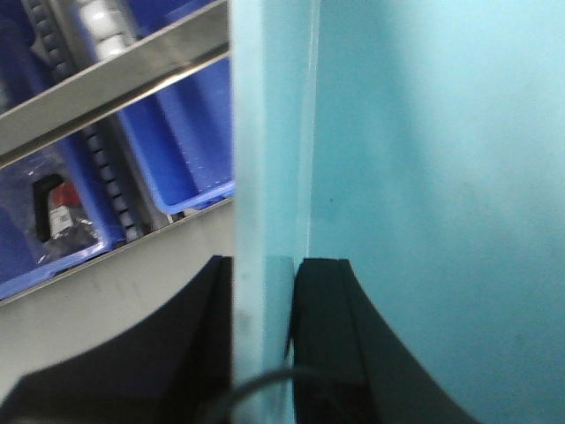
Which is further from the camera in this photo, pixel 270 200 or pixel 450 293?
pixel 450 293

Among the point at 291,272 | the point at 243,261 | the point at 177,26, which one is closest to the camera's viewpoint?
the point at 243,261

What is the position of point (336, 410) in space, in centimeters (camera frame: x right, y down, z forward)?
(1.0, 3.4, 6.8)

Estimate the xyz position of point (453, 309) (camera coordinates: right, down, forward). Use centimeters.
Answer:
(7.1, 4.6, 17.1)

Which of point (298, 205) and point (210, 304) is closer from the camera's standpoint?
point (210, 304)

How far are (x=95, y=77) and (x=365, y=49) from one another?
0.751 feet

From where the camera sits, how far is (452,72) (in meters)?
0.177

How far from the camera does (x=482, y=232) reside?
0.570ft

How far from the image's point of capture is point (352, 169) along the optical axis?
17.8 centimetres

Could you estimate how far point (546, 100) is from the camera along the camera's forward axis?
0.174 meters

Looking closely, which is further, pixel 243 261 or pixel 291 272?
pixel 291 272

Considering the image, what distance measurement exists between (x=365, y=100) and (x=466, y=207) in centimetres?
5.9

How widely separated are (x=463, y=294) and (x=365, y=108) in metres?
0.084

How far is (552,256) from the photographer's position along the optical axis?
171 mm

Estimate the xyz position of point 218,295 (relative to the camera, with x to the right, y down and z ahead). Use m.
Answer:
(-0.012, 0.022, 0.093)

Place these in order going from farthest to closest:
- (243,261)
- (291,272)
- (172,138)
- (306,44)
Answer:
(172,138)
(306,44)
(291,272)
(243,261)

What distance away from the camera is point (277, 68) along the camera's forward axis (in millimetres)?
105

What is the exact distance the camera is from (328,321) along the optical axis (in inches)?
3.37

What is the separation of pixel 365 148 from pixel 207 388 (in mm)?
125

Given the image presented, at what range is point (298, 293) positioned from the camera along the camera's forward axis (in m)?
0.097

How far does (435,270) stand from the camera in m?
0.173

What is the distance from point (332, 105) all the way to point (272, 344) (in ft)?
0.397

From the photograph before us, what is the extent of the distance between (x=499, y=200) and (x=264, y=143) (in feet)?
0.411
